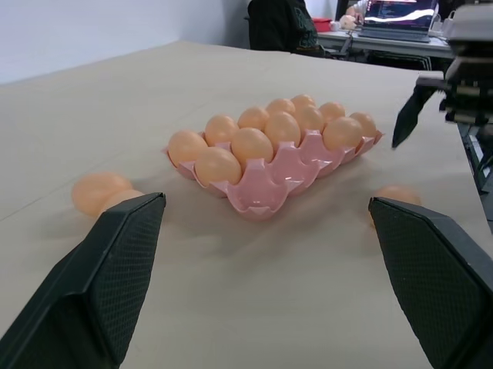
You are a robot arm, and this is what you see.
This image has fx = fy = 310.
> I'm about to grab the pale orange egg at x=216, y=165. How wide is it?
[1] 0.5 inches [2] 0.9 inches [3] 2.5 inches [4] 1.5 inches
[4]
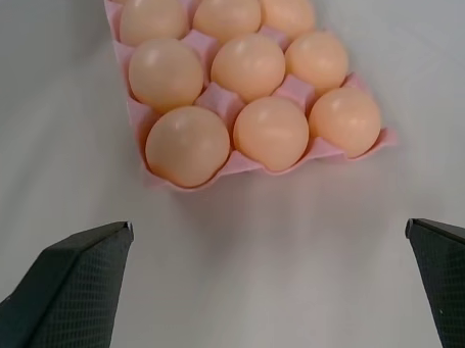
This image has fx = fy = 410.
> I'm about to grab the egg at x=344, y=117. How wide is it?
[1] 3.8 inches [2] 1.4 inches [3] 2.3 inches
[2]
